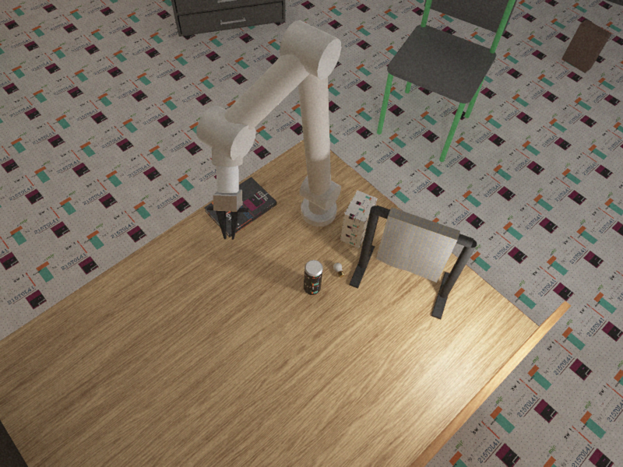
What is the depth value of the box located at column 357, row 219? Answer: Approximately 5.3 ft
What is the depth value of the spot at pixel column 255, row 112? Answer: Approximately 3.8 ft
What is the depth value of the can located at column 312, row 277? Answer: Approximately 5.0 ft
What is the depth value of the spot at pixel column 8, row 307? Answer: Approximately 7.9 ft
What is the depth value of the spot at pixel column 542, row 359? Answer: Approximately 7.7 ft
What is the depth value of the spot at pixel column 350, row 237? Answer: Approximately 5.6 ft
